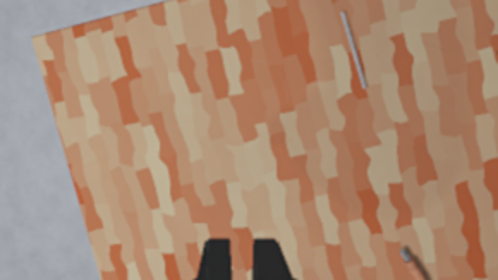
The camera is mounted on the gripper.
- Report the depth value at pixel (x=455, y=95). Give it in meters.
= 0.393
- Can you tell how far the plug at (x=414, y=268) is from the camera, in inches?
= 16.8
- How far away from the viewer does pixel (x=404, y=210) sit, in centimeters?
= 42.2
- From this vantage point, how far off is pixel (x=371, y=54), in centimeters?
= 39.0
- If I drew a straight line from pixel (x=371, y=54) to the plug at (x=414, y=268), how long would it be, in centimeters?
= 18.8
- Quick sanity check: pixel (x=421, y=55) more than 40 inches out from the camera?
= no
